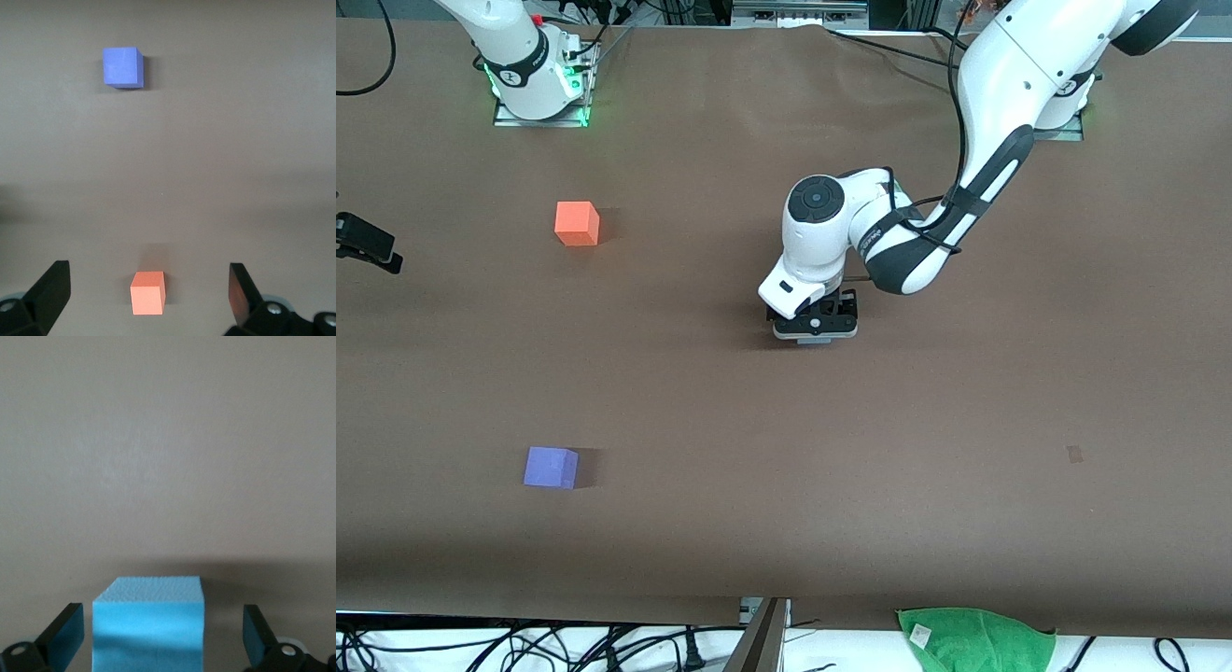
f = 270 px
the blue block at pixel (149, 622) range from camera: 13 cm
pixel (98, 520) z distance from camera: 19 cm
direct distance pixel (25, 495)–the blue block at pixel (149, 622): 13 cm
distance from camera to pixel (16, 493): 19 cm
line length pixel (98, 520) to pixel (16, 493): 6 cm
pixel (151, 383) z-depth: 19 cm
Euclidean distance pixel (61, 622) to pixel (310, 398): 20 cm
